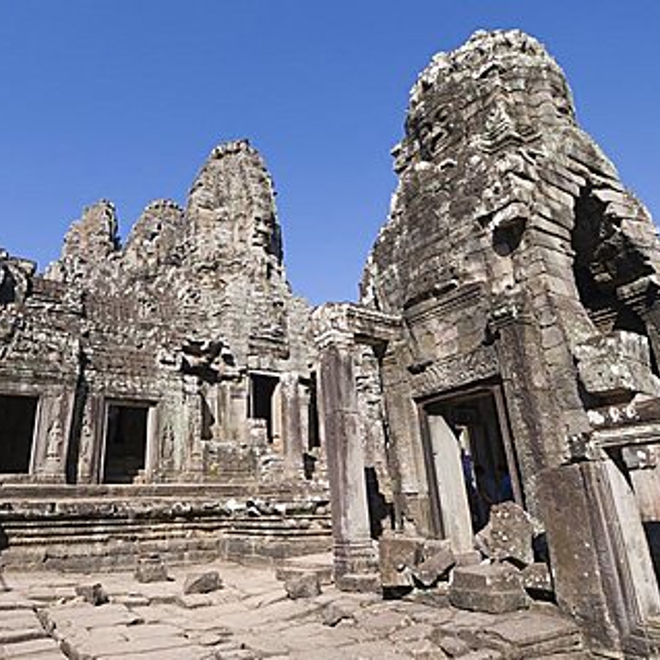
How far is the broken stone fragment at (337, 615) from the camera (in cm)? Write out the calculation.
Edge pixels: (320, 614), (354, 614)
Physical size ≈ 32.5 cm
Size in the image = 354 - 320 = 34 px
Focal length ≈ 490 px
Depth = focal length * physical size / size in the image = 490 * 32.5 / 34 = 468.4 cm
